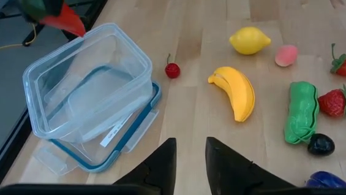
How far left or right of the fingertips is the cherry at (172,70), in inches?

It comes to 0.5 inches left.

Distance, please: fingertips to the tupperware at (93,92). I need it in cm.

Close to 29.8 centimeters.

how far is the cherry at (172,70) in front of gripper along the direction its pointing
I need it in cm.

24.1 centimeters from the fingertips.

